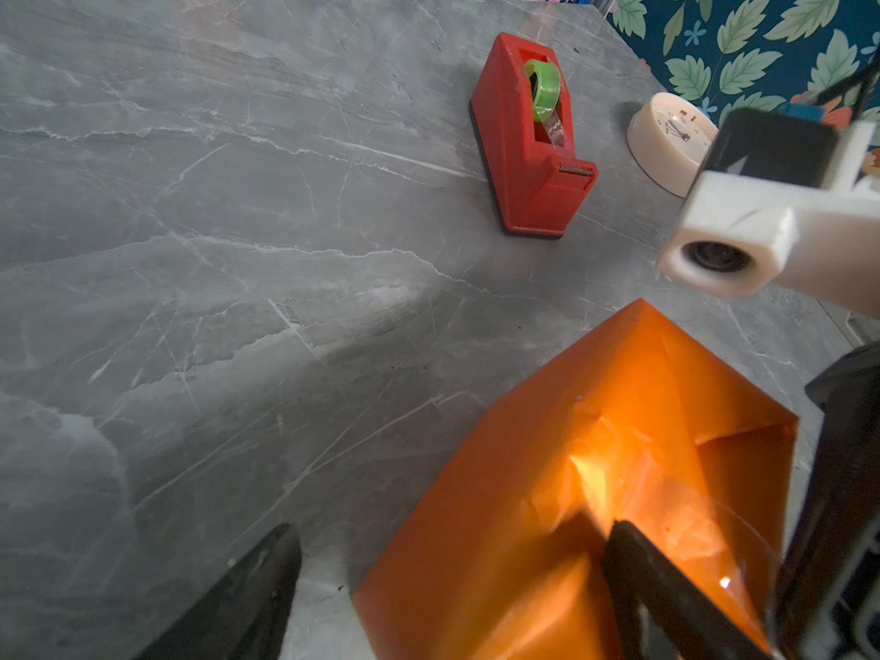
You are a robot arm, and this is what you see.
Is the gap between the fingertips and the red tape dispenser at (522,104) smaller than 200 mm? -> no
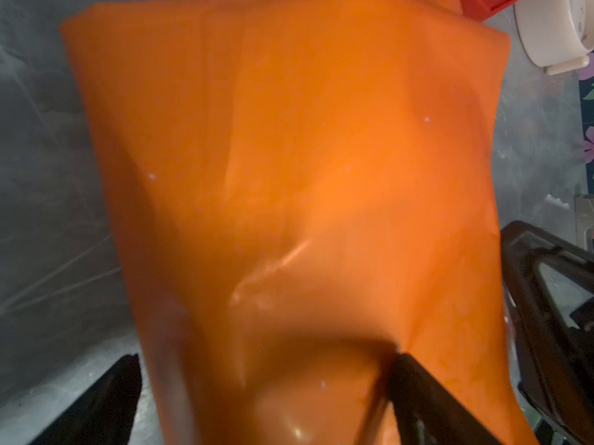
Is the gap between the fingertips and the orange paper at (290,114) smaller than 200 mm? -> yes
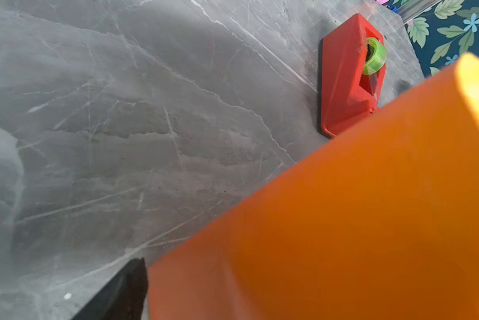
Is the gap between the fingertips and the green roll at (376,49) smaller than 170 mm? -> no
